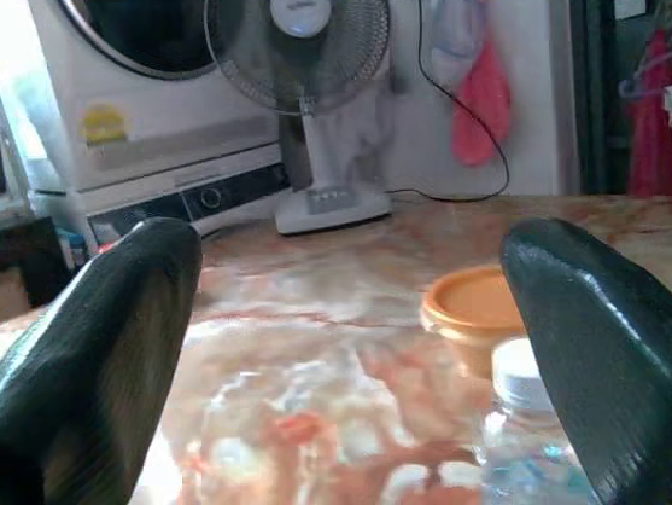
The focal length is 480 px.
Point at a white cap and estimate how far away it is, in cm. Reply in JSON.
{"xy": [519, 387], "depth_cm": 18.4}
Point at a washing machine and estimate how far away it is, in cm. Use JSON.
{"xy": [126, 48], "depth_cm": 103.2}
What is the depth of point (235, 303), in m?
0.650
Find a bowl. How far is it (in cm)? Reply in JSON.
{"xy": [468, 306], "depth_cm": 42.1}
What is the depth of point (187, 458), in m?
0.368
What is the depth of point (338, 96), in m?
0.918
